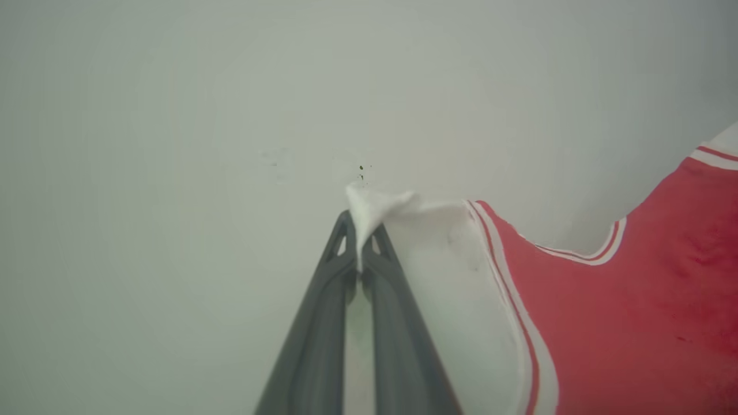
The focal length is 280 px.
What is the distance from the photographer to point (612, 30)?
0.34 m

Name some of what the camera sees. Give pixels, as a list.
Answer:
- garment (622,311)

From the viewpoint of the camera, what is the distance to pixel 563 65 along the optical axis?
1.122ft

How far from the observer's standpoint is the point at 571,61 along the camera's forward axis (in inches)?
13.47
